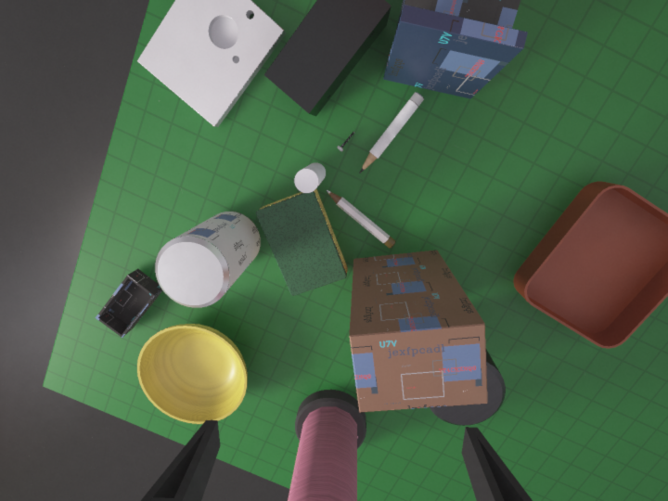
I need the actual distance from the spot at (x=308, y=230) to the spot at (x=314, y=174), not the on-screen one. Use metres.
~0.08 meters
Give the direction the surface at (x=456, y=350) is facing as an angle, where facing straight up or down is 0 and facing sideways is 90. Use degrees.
~0 degrees
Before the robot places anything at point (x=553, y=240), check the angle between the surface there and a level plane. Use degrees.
~89 degrees
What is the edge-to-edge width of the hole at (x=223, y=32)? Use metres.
~0.03 meters
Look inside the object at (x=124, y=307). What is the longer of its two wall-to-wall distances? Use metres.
~0.07 meters
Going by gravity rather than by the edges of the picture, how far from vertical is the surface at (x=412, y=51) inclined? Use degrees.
~12 degrees
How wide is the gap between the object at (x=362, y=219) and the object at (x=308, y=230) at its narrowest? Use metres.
~0.01 meters
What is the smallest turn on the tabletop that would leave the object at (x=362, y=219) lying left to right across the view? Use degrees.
~39 degrees
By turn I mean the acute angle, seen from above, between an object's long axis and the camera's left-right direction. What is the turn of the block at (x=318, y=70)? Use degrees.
~50 degrees
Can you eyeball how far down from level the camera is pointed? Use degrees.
~74 degrees
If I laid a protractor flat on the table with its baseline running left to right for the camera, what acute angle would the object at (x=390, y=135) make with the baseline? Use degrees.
~53 degrees
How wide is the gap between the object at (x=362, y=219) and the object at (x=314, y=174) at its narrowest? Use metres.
~0.01 meters
